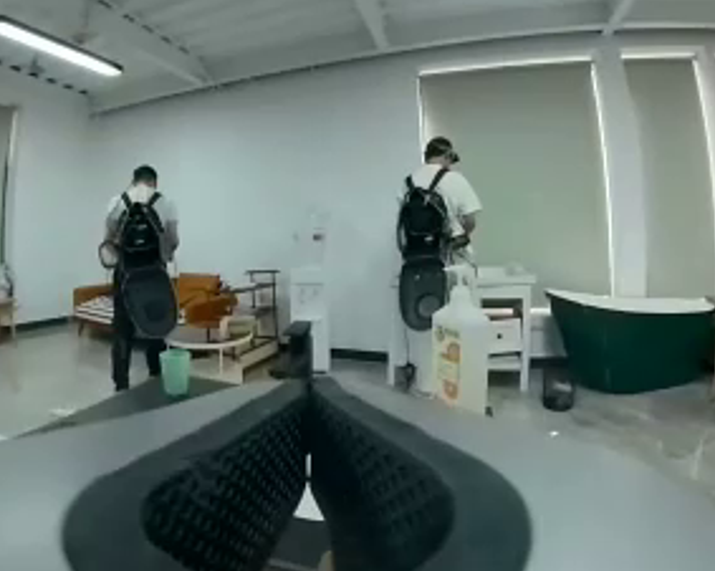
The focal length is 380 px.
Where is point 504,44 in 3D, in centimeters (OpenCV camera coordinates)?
(142.4, -213.8, 298.5)

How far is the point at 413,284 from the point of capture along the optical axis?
7.857ft

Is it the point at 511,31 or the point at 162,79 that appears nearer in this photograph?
the point at 511,31

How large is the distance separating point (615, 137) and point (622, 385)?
2023 mm

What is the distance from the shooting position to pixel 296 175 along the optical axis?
11.706 feet

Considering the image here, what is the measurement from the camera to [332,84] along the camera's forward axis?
11.059 ft

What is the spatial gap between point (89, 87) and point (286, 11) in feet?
9.932

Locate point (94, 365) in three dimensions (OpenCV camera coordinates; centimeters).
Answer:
(-236.3, 83.8, 309.6)

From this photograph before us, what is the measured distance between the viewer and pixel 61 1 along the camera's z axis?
1744mm

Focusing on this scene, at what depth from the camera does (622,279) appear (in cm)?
303.2

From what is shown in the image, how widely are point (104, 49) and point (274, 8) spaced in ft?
6.161

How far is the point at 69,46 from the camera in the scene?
209.1cm

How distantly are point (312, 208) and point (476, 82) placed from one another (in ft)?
6.319

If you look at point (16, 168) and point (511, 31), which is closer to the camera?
point (511, 31)

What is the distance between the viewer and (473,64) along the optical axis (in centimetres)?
308.0

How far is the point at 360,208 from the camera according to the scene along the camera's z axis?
3.469 m

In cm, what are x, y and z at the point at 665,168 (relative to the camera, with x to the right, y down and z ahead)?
(277.4, -88.4, 286.3)

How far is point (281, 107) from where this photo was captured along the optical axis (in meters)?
3.508

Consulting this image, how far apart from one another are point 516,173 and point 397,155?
3.530 feet

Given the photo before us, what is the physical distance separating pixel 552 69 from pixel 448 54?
3.215ft

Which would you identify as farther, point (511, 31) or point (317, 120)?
point (317, 120)
